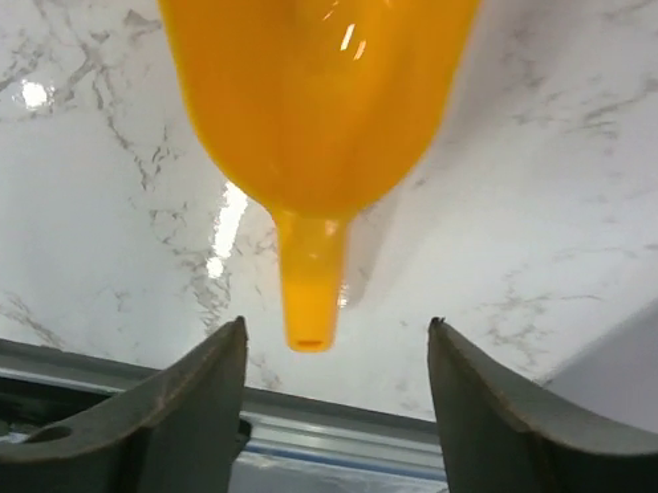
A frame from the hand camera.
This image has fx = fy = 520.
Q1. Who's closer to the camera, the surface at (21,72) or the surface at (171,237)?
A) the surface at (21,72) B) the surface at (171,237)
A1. A

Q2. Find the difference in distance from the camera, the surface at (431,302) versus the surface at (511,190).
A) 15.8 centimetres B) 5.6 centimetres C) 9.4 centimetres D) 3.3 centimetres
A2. B

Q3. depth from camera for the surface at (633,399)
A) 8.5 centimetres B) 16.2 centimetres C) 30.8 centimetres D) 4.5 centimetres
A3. C

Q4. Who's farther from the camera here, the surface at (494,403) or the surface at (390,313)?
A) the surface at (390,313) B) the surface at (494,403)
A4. A

